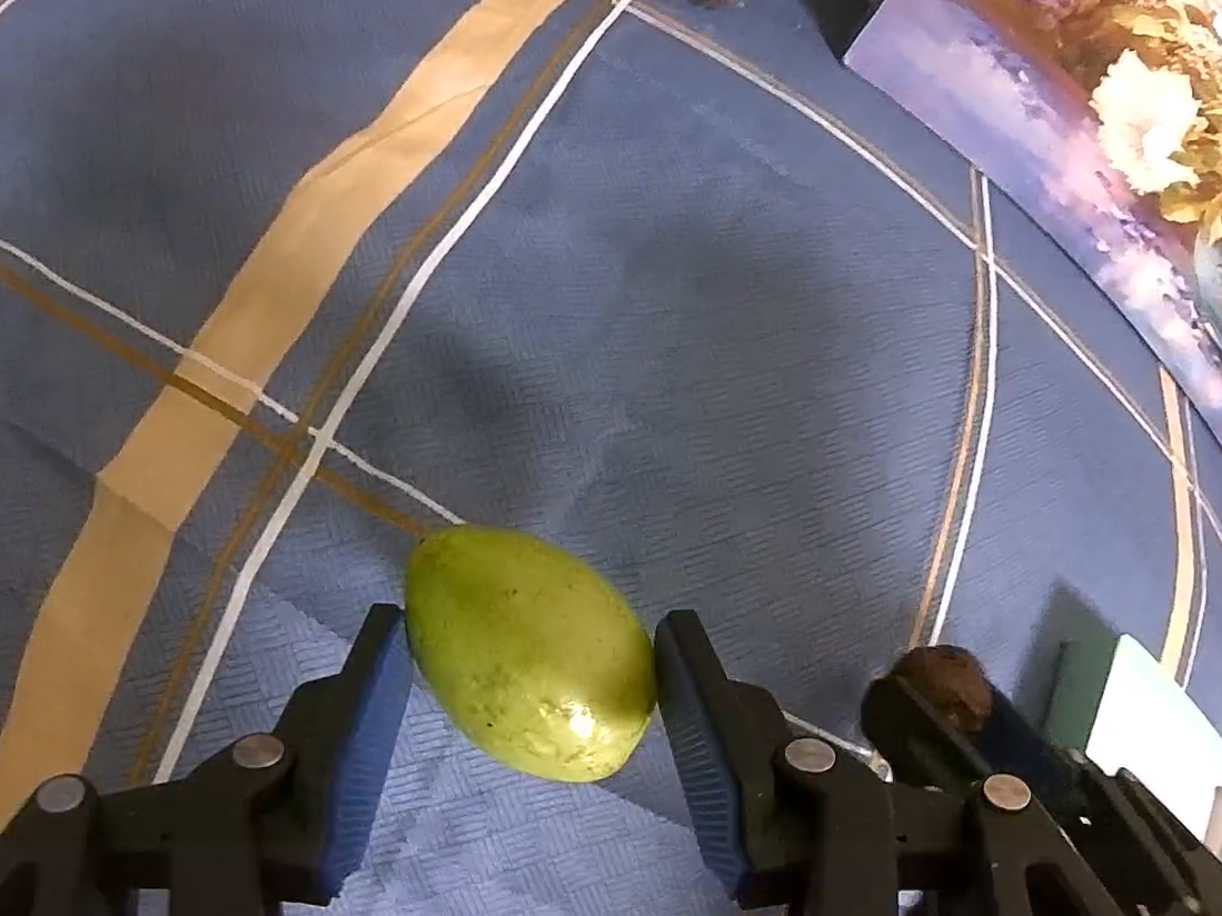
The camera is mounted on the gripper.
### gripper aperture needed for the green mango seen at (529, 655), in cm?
I'd say 4.8 cm.

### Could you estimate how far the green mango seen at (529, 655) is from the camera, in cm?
Maybe 10.3 cm.

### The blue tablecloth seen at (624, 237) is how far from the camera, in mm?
It's roughly 203 mm from the lens.

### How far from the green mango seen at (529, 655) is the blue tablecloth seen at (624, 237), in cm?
14.3 cm

